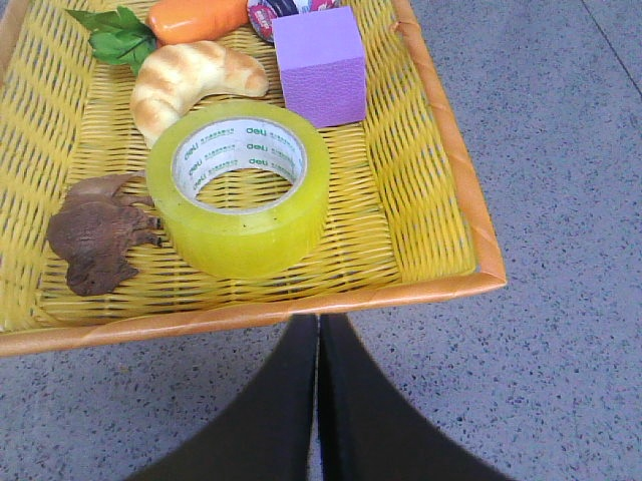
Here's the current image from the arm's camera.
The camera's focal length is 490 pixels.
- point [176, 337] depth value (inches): 11.4
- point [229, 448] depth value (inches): 2.4
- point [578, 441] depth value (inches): 10.6
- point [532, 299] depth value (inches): 12.6
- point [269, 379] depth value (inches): 3.2
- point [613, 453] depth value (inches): 10.4
